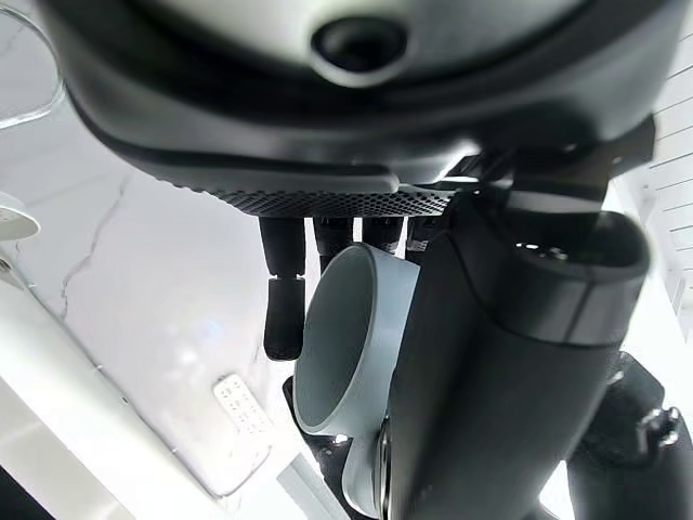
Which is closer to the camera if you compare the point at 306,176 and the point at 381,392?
The point at 306,176
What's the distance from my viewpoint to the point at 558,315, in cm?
Roughly 5.0 cm
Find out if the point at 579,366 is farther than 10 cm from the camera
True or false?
False
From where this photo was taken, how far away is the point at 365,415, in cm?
Roughly 12.0 cm
